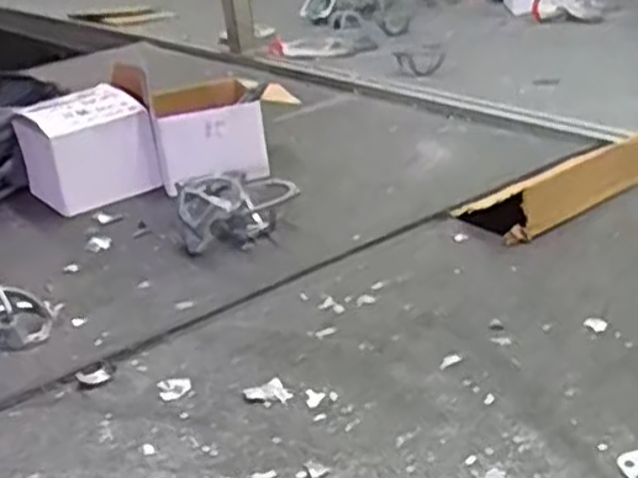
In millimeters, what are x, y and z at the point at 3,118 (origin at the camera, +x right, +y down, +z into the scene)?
(-421, -161, 1121)

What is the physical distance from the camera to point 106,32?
210.7 centimetres

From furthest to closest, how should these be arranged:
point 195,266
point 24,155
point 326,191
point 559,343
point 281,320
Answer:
1. point 24,155
2. point 326,191
3. point 195,266
4. point 281,320
5. point 559,343

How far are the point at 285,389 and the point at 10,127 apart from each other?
2.169ft

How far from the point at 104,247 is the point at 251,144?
0.802ft

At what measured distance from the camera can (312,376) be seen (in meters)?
0.68

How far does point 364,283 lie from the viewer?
81.3cm

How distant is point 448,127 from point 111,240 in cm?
48.9

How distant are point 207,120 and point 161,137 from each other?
71 millimetres

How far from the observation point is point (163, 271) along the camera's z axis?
88.3 centimetres

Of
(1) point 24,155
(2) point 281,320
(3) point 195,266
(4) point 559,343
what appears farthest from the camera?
(1) point 24,155

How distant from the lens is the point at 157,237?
3.155 ft

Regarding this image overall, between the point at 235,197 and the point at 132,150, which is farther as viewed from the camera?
the point at 132,150

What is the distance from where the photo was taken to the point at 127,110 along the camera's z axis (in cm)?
110.1

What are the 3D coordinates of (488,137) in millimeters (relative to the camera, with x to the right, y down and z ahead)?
(217, -131, 1105)

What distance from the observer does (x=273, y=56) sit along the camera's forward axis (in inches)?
67.74

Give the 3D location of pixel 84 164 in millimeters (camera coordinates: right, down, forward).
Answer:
(-303, -96, 1090)

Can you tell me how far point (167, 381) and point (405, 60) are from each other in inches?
37.35

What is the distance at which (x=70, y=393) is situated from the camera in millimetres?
686

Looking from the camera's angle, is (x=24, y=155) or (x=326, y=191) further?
(x=24, y=155)

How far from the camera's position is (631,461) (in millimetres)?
486

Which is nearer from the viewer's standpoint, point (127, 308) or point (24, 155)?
point (127, 308)

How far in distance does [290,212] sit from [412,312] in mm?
255
